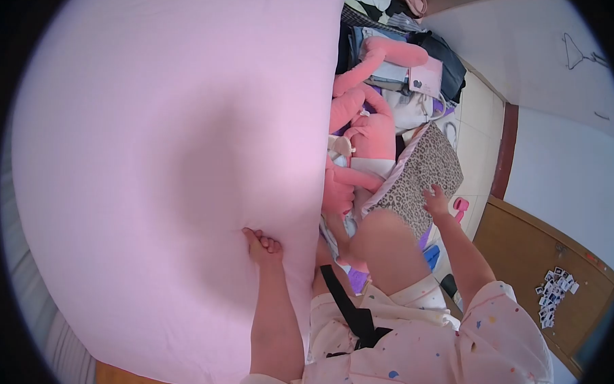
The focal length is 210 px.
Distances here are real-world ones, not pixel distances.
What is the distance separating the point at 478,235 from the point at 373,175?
2.321 metres

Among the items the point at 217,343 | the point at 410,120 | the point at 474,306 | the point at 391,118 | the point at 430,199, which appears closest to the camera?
the point at 474,306

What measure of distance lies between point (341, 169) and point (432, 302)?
710 mm

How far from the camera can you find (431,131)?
896 millimetres

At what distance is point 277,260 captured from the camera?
0.507 m

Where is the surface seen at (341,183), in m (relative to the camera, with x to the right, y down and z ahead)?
(0.158, -0.038, 0.967)

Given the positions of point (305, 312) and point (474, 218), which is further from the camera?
point (474, 218)

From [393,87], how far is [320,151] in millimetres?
749

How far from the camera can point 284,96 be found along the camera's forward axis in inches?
15.86

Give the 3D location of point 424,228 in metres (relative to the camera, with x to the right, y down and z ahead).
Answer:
(0.583, 0.181, 0.917)

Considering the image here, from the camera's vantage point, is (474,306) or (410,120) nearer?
(474,306)

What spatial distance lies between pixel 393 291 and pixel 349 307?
11.1 centimetres

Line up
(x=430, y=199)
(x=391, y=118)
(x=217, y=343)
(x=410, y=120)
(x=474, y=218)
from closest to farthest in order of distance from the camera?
(x=430, y=199), (x=217, y=343), (x=391, y=118), (x=410, y=120), (x=474, y=218)

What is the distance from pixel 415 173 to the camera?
903 millimetres

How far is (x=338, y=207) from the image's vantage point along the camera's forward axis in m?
1.002

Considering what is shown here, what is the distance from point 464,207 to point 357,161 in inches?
54.76

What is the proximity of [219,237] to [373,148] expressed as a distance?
0.716 metres

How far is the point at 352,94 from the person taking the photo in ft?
2.742

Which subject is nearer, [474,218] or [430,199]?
[430,199]

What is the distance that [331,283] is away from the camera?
46.3 centimetres

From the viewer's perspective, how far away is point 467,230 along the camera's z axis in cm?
196.8

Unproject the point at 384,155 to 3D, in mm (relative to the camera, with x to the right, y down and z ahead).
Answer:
(356, -169, 908)

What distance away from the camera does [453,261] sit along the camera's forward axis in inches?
14.01
